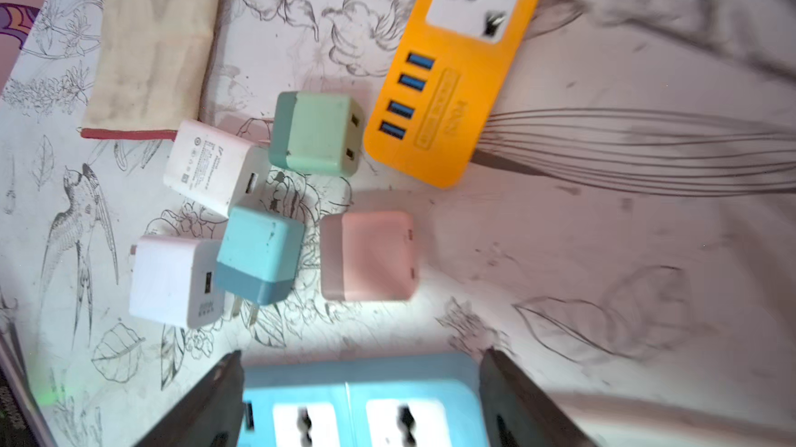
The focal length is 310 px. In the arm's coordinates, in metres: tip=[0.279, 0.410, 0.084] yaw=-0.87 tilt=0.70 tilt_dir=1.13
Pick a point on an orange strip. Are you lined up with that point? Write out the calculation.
Orange strip: pixel (461, 57)
Spot straight below the gripper: (409, 322)
Offset right in the picture: about 0.032 m
Offset up in the picture: about 0.113 m
Picture right, in the arm's axes = (cos(yaw), sin(yaw)) = (cos(-0.87), sin(-0.87)) = (0.645, -0.764)
Picture up, in the arm's axes = (-sin(yaw), cos(yaw)) = (0.764, 0.645)
Move = offset right * picture right + offset up * picture up = 0.032 * (0.645, -0.764) + 0.113 * (0.764, 0.645) = (0.107, 0.048) m
Goal = tip + move = (0.279, 0.410) + (0.107, 0.048) = (0.386, 0.458) m
Length of the move = sqrt(0.107^2 + 0.048^2) = 0.117 m
Lined up (within 0.02 m)? 0.117 >= 0.02, so no
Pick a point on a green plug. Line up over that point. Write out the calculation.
Green plug: pixel (317, 132)
Spot straight below the gripper: (409, 322)
Offset right in the picture: about -0.043 m
Offset up in the picture: about 0.094 m
Picture right, in the arm's axes = (cos(yaw), sin(yaw)) = (cos(-0.87), sin(-0.87)) = (0.645, -0.764)
Picture up, in the arm's axes = (-sin(yaw), cos(yaw)) = (0.764, 0.645)
Move = offset right * picture right + offset up * picture up = -0.043 * (0.645, -0.764) + 0.094 * (0.764, 0.645) = (0.044, 0.093) m
Goal = tip + move = (0.279, 0.410) + (0.044, 0.093) = (0.323, 0.503) m
Length of the move = sqrt(0.044^2 + 0.093^2) = 0.103 m
Lined up before moving (within 0.02 m)? 0.103 >= 0.02, so no
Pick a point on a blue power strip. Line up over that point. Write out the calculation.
Blue power strip: pixel (359, 419)
Spot straight below the gripper: (409, 322)
Offset right in the picture: about -0.018 m
Offset up in the picture: about -0.035 m
Picture right, in the arm's axes = (cos(yaw), sin(yaw)) = (cos(-0.87), sin(-0.87)) = (0.645, -0.764)
Picture up, in the arm's axes = (-sin(yaw), cos(yaw)) = (0.764, 0.645)
Move = offset right * picture right + offset up * picture up = -0.018 * (0.645, -0.764) + (-0.035) * (0.764, 0.645) = (-0.038, -0.009) m
Goal = tip + move = (0.279, 0.410) + (-0.038, -0.009) = (0.241, 0.401) m
Length of the move = sqrt((-0.038)^2 + (-0.009)^2) = 0.039 m
Lined up before moving (within 0.02 m)? 0.039 >= 0.02, so no
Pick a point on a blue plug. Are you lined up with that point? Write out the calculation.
Blue plug: pixel (258, 255)
Spot straight below the gripper: (409, 322)
Offset right in the picture: about -0.079 m
Offset up in the picture: about 0.032 m
Picture right, in the arm's axes = (cos(yaw), sin(yaw)) = (cos(-0.87), sin(-0.87)) = (0.645, -0.764)
Picture up, in the arm's axes = (-sin(yaw), cos(yaw)) = (0.764, 0.645)
Move = offset right * picture right + offset up * picture up = -0.079 * (0.645, -0.764) + 0.032 * (0.764, 0.645) = (-0.027, 0.081) m
Goal = tip + move = (0.279, 0.410) + (-0.027, 0.081) = (0.252, 0.491) m
Length of the move = sqrt((-0.027)^2 + 0.081^2) = 0.085 m
Lined up (within 0.02 m)? 0.085 >= 0.02, so no
